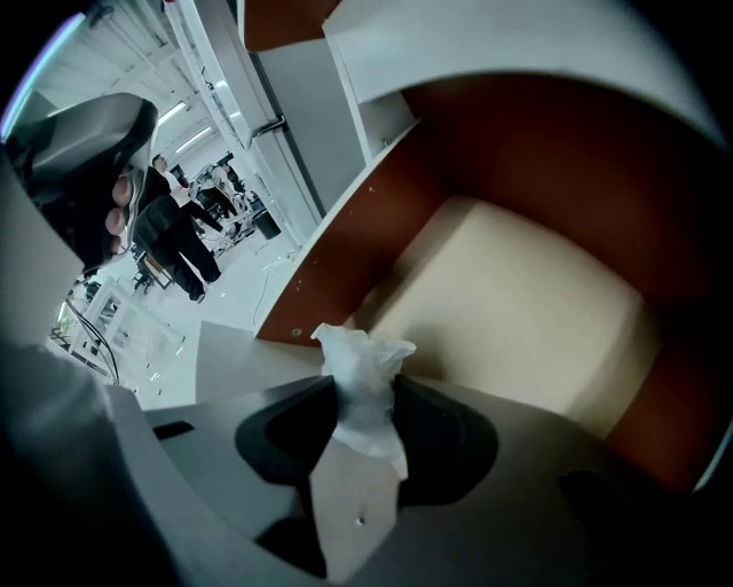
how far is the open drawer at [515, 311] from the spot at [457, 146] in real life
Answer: 16.2cm.
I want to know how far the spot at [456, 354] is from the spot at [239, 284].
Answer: 163.6cm.
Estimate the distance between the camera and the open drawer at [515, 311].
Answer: 11.9cm.
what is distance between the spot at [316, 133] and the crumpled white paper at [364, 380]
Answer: 36.8cm.
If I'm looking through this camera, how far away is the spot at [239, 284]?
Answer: 129.7cm.
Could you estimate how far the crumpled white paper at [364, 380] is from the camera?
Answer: 9.6cm.
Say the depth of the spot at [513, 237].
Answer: 13.4cm.
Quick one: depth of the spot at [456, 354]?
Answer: 13.8cm.
